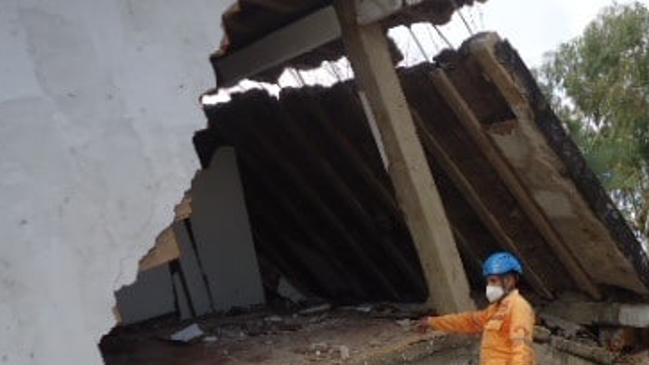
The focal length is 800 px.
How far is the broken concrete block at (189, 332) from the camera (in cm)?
649.2
